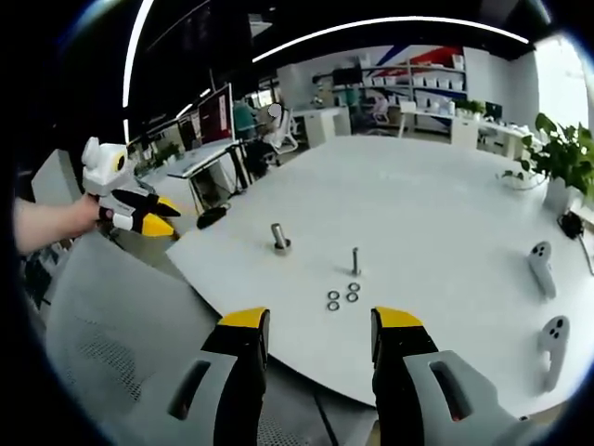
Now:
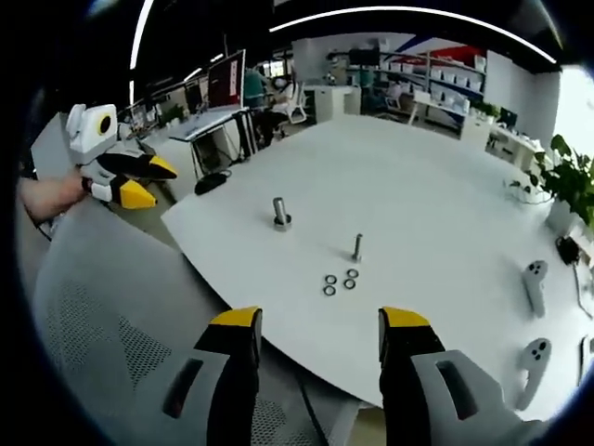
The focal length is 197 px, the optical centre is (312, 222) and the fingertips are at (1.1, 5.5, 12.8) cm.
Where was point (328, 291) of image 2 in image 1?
[332, 307]
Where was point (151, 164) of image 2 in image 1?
[158, 202]
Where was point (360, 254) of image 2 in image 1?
[359, 267]
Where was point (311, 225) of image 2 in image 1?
[310, 245]
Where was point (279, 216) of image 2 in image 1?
[279, 241]
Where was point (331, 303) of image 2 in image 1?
[336, 318]
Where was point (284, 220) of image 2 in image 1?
[284, 244]
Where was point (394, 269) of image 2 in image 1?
[395, 277]
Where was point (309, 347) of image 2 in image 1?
[320, 362]
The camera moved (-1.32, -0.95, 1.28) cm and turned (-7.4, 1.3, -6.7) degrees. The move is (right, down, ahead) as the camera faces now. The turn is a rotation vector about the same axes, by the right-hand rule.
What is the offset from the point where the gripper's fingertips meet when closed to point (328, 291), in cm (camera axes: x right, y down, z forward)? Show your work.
Match in image 1: (332, 307)
Lens distortion: too large to triangulate
Estimated depth ≈ 27.9 cm
Right of the camera ≈ 2.3 cm
Down from the camera ≈ 10.2 cm
From the fingertips = (right, down, depth) - fingertips = (2.3, 10.2, 27.9) - (1.1, 5.5, 12.8) = (1.2, 4.7, 15.1) cm
Would the fingertips close on that exact spot? no
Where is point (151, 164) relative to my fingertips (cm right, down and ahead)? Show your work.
Match in image 1: (158, 202)
Lens distortion: too large to triangulate
Estimated depth ≈ 18.7 cm
Right of the camera ≈ -21.3 cm
Down from the camera ≈ -7.7 cm
From the fingertips = (right, down, depth) - fingertips = (-21.3, -7.7, 18.7) - (1.1, 5.5, 12.8) = (-22.4, -13.2, 5.9) cm
Would the fingertips close on that exact spot? no
